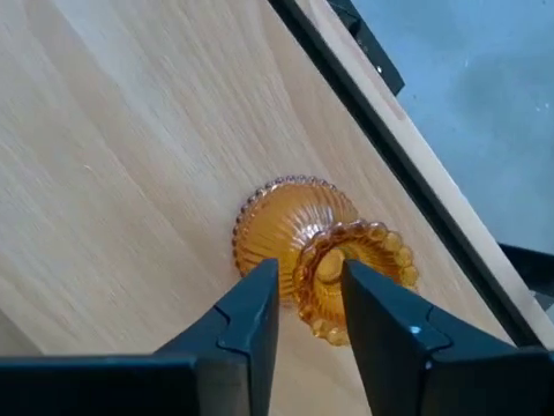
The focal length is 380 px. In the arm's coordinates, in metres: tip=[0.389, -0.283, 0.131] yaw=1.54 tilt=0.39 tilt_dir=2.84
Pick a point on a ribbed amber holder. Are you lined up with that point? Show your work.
Ribbed amber holder: at (300, 227)
Going straight down, the gripper lands at: (300, 260)
Gap right in the picture: about 0.004 m
Gap up in the picture: about 0.011 m
Picture right, in the arm's axes = (cos(yaw), sin(yaw)) = (cos(1.54), sin(1.54)) = (0.031, 1.000)
Picture up, in the arm's axes = (-sin(yaw), cos(yaw)) = (-1.000, 0.031)
Move = gap right * picture right + gap up * picture up = 0.004 * (0.031, 1.000) + 0.011 * (-1.000, 0.031) = (-0.011, 0.004) m
Goal = tip + move = (0.389, -0.283) + (-0.011, 0.004) = (0.378, -0.279) m
Length of the move = sqrt((-0.011)^2 + 0.004^2) = 0.012 m
Lined up (within 0.02 m)? 0.012 < 0.02, so yes
